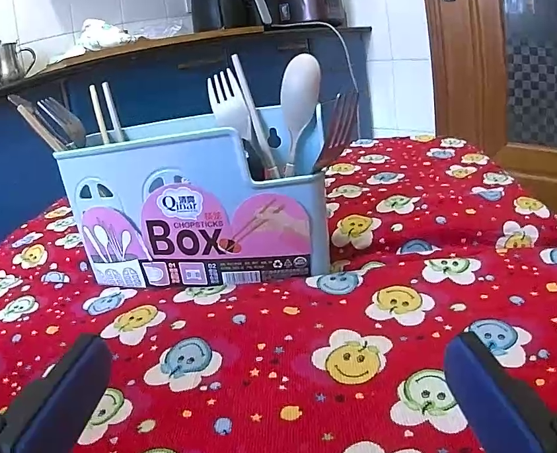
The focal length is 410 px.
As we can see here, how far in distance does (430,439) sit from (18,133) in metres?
0.820

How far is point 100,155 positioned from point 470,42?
144.3 centimetres

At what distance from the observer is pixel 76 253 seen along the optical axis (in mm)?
364

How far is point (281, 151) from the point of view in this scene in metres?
0.298

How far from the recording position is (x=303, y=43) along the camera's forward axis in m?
1.255

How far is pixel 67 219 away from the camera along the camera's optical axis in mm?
439

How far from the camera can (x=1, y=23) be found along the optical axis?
92.7 centimetres

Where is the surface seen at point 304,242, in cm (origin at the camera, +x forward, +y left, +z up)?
(26.4, -1.7, -1.0)

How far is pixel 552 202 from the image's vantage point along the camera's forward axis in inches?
50.86

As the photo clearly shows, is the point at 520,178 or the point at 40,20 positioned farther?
the point at 520,178

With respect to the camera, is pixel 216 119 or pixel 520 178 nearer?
pixel 216 119

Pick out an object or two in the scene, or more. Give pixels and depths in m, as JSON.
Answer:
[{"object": "box", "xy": [195, 217], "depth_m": 0.259}, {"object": "table", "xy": [407, 356], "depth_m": 0.184}]

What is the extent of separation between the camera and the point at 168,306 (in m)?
0.254

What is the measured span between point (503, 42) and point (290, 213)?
1.383 metres

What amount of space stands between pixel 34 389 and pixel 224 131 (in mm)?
184

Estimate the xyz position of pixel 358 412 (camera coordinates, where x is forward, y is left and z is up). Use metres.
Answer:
(0.159, -0.034, -0.080)

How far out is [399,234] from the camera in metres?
0.312
